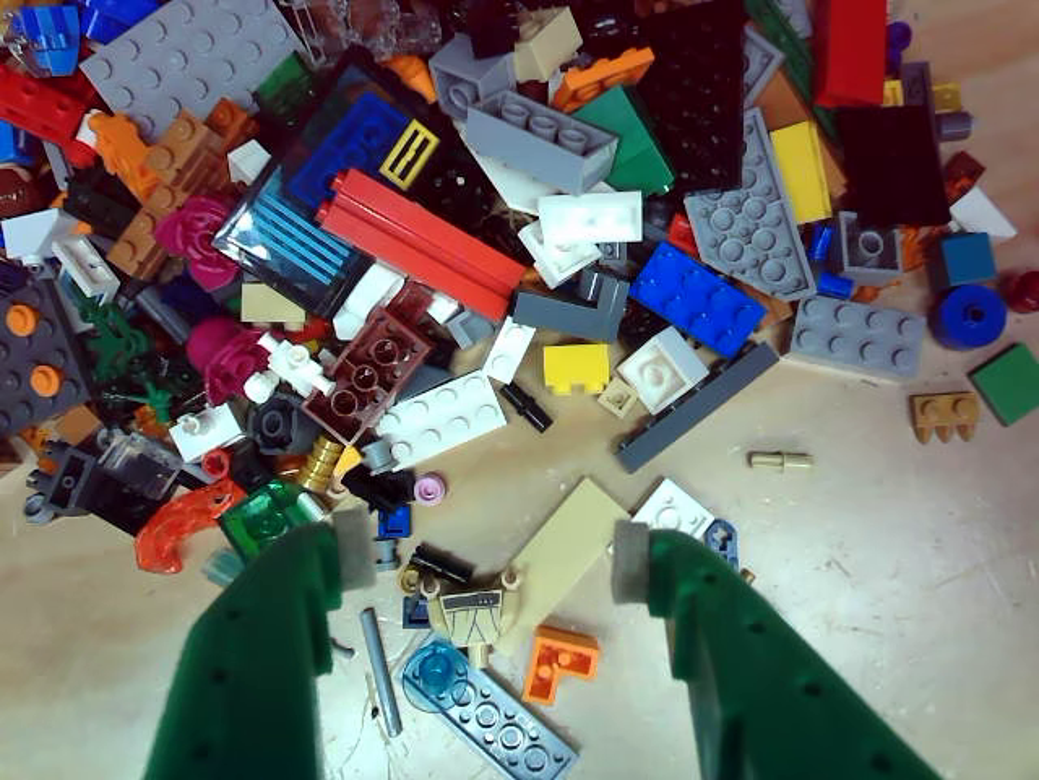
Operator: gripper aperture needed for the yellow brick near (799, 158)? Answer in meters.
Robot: Approx. 0.014 meters.
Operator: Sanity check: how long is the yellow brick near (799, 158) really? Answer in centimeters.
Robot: Approx. 3.7 centimeters.
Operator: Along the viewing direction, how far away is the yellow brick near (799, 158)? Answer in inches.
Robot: Approx. 8.4 inches.
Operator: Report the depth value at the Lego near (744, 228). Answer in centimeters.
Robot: Approx. 20.8 centimeters.
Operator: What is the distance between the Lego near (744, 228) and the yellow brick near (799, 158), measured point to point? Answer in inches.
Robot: Approx. 1.4 inches.
